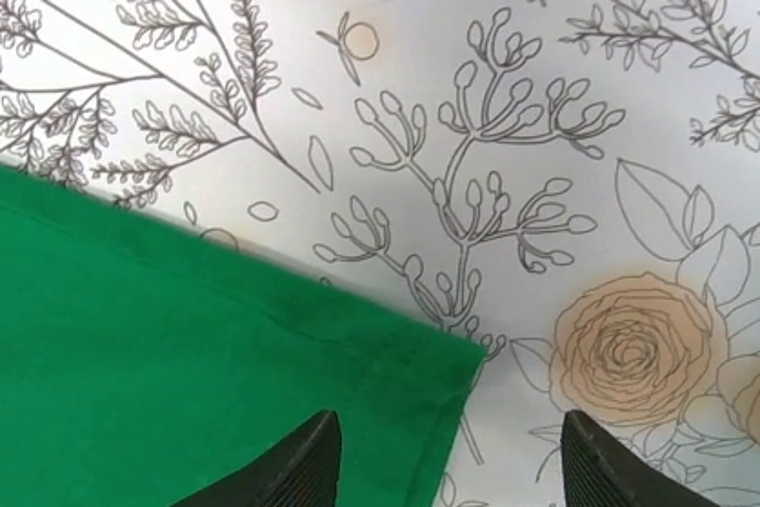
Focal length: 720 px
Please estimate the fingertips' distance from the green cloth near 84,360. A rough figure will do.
0.09 m

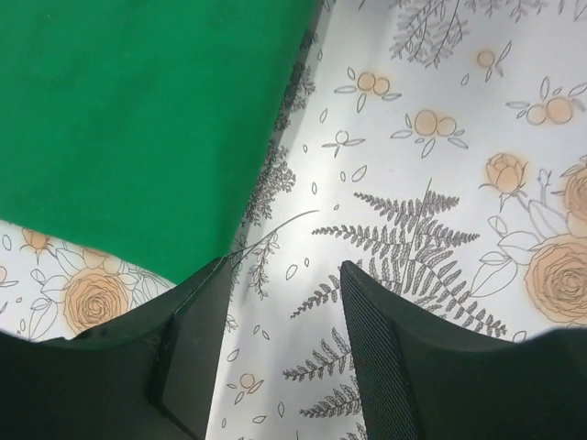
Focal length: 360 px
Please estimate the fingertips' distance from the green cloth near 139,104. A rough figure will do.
0.11 m

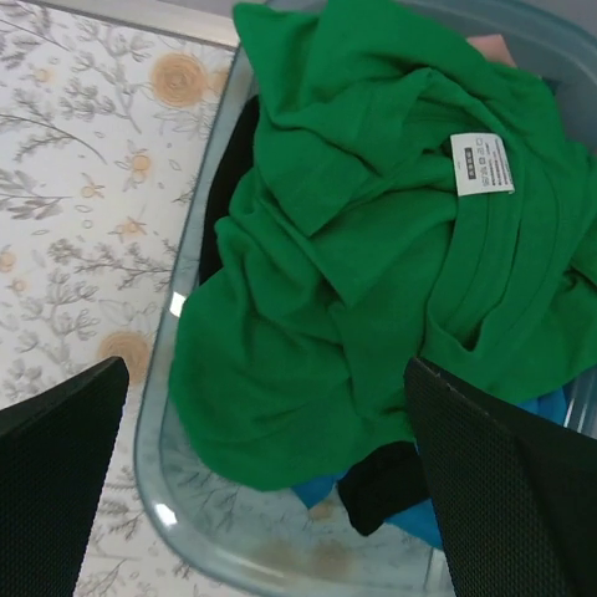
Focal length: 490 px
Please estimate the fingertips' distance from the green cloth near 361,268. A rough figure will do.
0.09 m

